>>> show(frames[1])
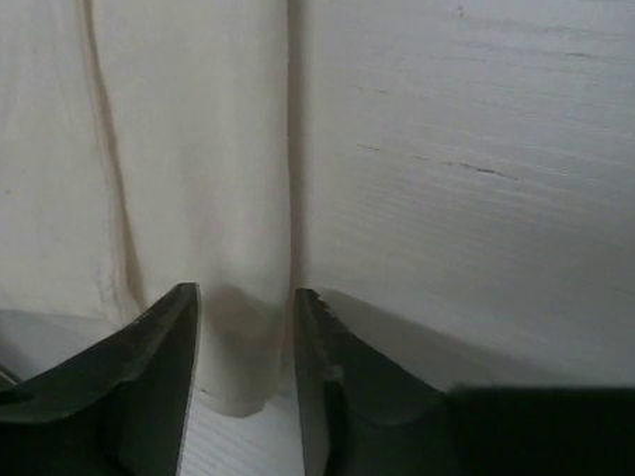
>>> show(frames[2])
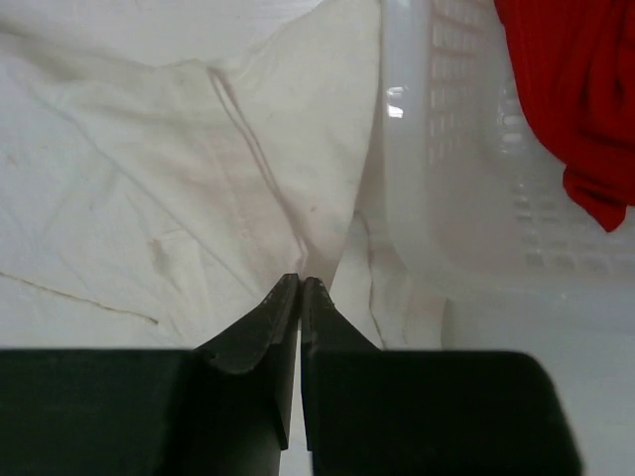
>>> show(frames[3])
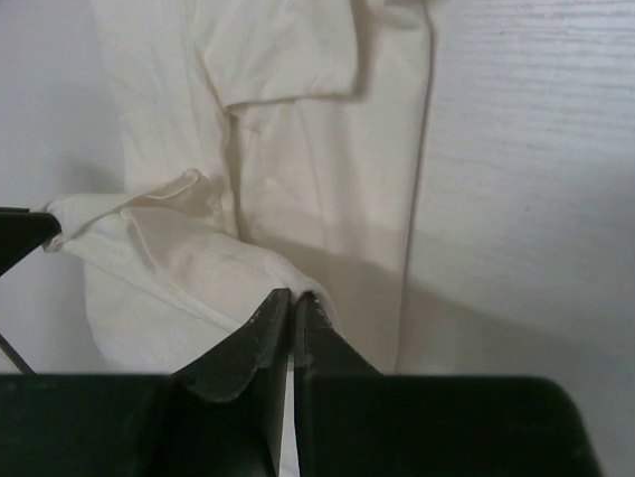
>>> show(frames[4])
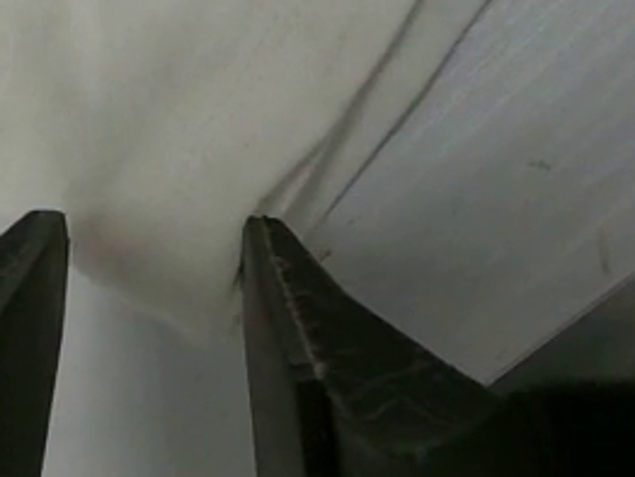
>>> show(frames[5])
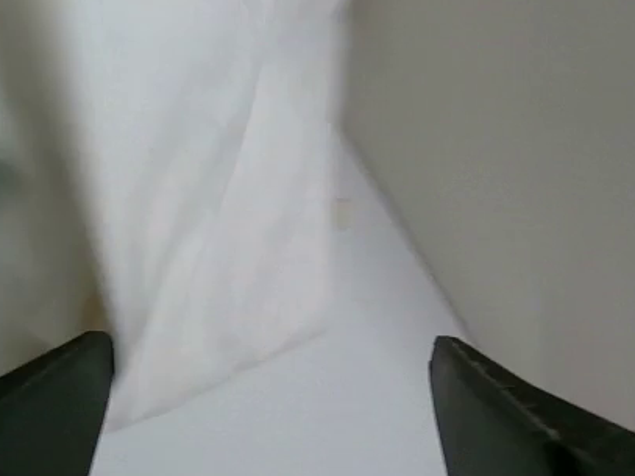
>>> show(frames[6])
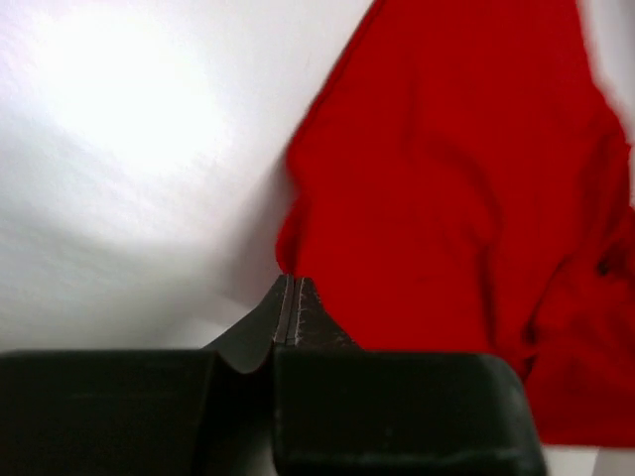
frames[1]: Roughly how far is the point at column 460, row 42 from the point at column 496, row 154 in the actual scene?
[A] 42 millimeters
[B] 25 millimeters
B

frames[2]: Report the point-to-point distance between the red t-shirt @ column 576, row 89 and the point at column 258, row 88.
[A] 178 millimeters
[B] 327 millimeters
A

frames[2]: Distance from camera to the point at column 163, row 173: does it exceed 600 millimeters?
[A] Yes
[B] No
B

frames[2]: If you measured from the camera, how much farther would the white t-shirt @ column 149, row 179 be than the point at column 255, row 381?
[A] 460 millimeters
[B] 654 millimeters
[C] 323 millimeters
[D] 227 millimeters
D

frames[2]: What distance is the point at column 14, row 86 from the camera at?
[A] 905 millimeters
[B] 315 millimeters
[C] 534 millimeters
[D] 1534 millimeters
B

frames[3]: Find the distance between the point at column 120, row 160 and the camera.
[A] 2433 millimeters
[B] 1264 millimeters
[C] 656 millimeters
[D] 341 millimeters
D

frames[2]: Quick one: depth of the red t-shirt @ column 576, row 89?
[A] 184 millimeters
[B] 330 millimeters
A

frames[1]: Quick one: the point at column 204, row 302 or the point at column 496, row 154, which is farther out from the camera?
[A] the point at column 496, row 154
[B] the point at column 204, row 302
B

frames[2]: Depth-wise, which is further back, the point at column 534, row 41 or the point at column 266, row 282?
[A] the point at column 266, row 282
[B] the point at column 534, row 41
A

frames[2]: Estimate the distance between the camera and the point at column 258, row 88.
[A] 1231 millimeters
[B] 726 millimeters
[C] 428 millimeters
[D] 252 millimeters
D

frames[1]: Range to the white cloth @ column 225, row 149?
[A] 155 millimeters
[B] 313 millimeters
A

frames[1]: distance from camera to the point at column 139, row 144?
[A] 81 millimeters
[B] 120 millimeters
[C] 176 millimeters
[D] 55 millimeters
C

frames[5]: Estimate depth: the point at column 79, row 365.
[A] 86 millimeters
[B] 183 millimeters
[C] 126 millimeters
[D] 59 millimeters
C

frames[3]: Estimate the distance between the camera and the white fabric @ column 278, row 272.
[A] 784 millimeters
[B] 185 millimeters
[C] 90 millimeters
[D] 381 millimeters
B

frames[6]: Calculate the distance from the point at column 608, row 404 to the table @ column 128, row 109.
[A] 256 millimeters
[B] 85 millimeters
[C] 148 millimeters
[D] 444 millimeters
D

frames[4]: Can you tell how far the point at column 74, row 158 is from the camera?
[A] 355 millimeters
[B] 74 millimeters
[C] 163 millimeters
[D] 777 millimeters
C

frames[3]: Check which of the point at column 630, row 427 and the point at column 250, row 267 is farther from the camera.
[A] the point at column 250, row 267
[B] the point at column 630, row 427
A

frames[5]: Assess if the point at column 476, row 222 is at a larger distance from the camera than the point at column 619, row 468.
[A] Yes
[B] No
A

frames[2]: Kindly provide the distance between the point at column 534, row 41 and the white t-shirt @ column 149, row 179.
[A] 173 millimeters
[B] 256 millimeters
B

